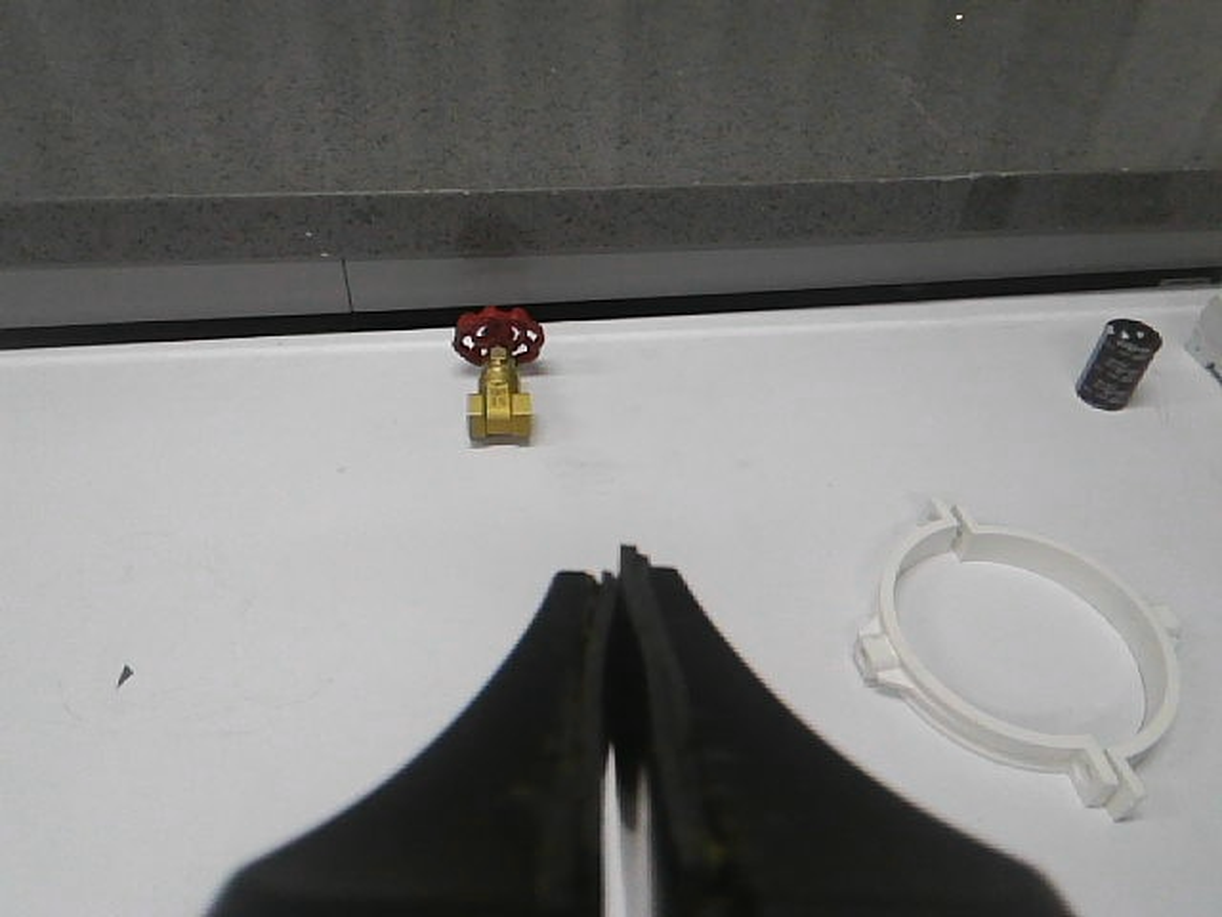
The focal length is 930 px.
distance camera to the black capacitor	20.3 in.
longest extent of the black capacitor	2.0 in.
